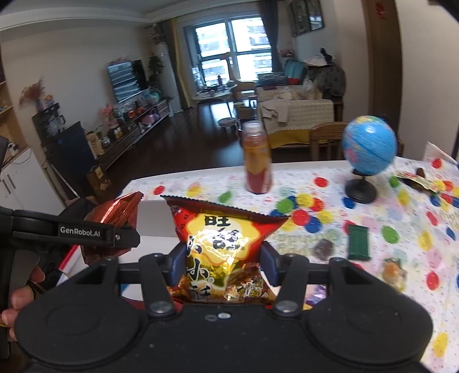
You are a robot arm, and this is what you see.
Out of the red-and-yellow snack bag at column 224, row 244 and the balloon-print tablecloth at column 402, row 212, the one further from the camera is the balloon-print tablecloth.
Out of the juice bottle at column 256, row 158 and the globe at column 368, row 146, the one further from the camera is the juice bottle.
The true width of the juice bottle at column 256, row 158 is 2.6 in.
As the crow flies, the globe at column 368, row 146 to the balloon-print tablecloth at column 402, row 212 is 8.0 in.
